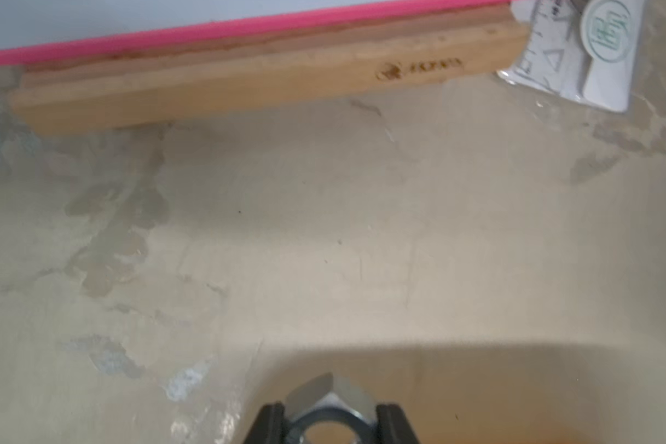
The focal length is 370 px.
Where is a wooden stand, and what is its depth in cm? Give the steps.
Pixel: (166, 83)
Endpoints: (10, 105), (529, 34)
Size in the image = √((529 − 10)² + (105 − 34)²) = 524 px
Real size ≈ 18.3 cm
Depth = focal length × real size ÷ size in the image = 370 × 18.3 ÷ 524 = 12.9 cm
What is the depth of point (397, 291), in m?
0.194
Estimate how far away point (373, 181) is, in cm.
19.2
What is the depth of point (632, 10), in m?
0.199
